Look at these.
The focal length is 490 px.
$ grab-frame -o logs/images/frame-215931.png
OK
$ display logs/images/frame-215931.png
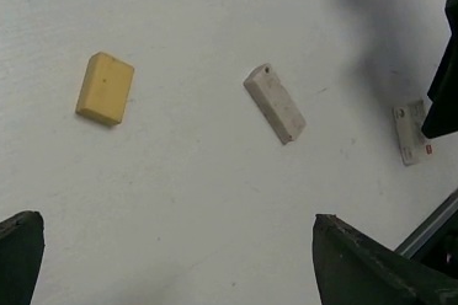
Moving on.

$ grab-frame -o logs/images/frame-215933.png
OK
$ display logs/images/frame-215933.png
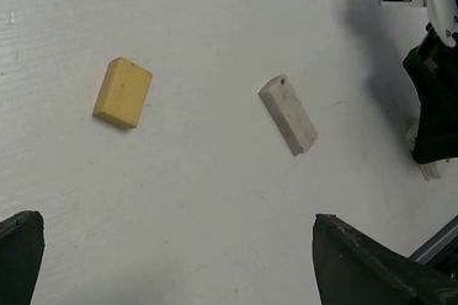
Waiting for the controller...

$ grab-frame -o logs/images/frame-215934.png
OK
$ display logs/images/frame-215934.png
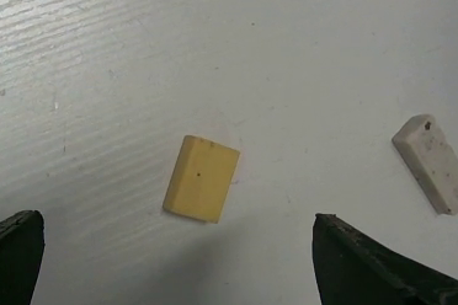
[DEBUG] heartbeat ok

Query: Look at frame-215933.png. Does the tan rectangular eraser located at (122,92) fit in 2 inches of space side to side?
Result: Yes.
